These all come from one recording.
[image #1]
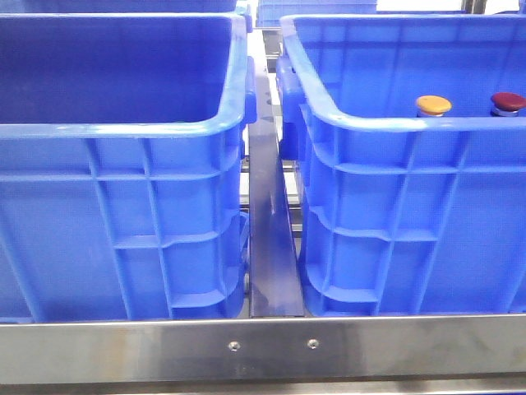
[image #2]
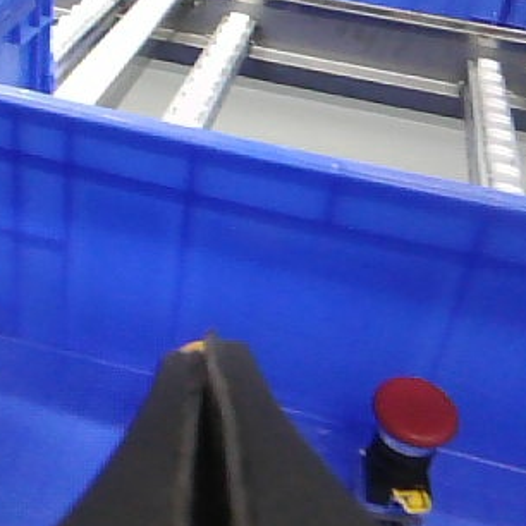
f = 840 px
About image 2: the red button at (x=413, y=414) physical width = 3.7cm.
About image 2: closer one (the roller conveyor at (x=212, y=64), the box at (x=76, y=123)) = The box.
